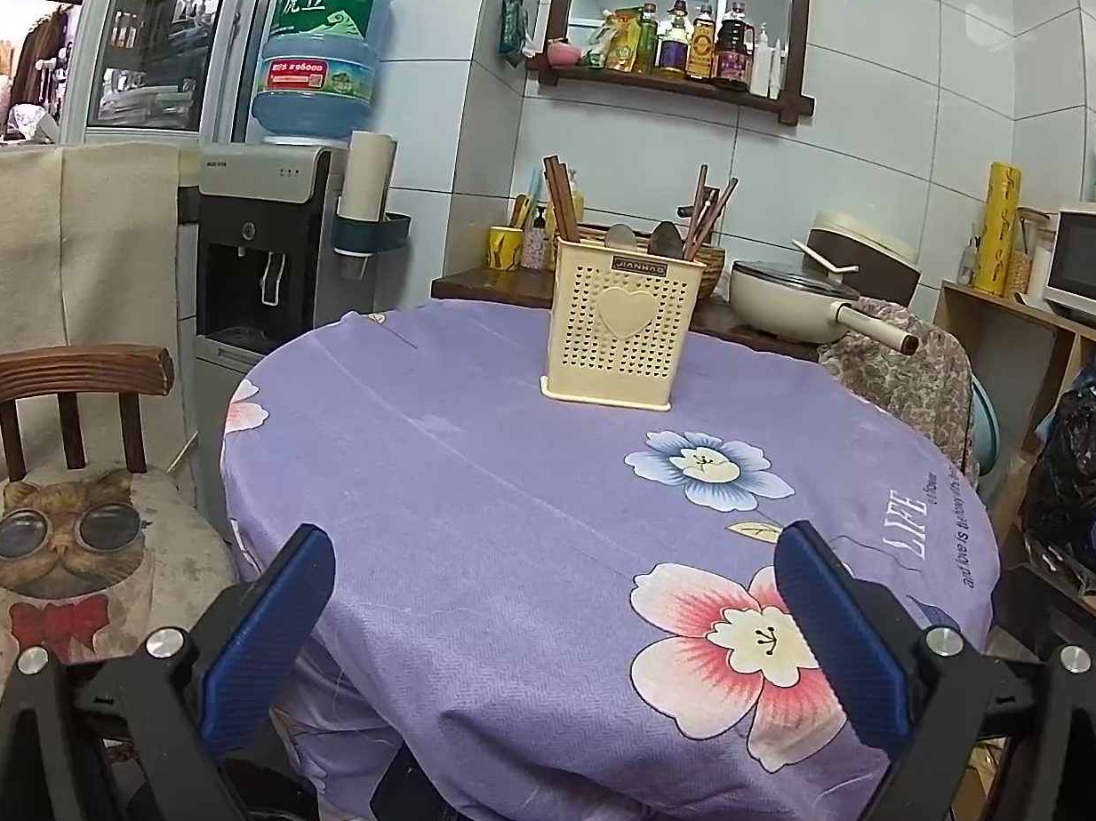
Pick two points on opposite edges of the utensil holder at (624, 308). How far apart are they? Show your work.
Real size ~ 13.3 cm
Edge pixels: (551, 318), (685, 335)
Size in pixels = sqrt((685 - 551)**2 + (335 - 318)**2) = 135 px
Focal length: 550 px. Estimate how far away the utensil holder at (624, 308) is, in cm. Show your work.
Distance = focal length * real size / size in pixels = 550 * 13.3 / 135 = 54.2 cm
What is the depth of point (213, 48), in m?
0.866
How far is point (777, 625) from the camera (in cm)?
25.0
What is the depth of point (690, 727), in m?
0.190
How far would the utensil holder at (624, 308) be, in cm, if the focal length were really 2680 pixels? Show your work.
Distance = focal length * real size / size in pixels = 2680 * 13.3 / 135 = 264.0 cm
